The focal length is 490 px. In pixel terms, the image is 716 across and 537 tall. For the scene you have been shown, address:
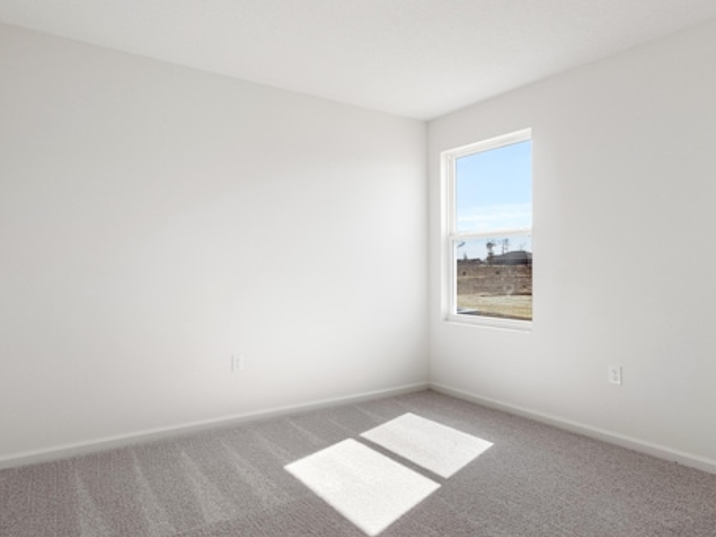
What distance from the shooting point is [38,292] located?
2711 millimetres

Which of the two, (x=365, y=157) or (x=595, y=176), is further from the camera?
(x=365, y=157)

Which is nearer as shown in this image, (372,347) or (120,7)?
(120,7)

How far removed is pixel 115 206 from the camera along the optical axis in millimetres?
2964

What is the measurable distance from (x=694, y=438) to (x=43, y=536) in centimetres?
340

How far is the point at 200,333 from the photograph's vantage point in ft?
10.8

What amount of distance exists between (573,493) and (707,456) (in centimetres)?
94

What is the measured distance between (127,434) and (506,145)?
3.57 m

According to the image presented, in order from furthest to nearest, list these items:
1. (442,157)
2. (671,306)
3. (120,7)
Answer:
(442,157) > (671,306) > (120,7)

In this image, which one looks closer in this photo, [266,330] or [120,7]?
[120,7]

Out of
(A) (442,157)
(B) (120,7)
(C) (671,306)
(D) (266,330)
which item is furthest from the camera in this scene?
(A) (442,157)

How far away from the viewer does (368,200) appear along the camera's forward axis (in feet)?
13.9

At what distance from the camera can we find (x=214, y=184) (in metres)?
3.37

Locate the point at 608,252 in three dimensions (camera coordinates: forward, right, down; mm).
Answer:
(3341, 1645, -111)

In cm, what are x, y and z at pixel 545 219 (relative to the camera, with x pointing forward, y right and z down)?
(371, 138, -37)

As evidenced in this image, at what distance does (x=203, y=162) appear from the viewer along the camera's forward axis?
3.32 metres

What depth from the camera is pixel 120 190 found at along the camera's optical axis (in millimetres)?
2978

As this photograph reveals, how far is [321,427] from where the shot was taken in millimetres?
3446

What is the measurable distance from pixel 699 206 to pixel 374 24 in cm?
212

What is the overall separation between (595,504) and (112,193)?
317cm

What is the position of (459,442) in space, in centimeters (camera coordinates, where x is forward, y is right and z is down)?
(324, 65, 113)

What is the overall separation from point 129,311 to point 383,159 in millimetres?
2483

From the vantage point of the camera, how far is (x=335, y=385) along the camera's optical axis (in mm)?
4005
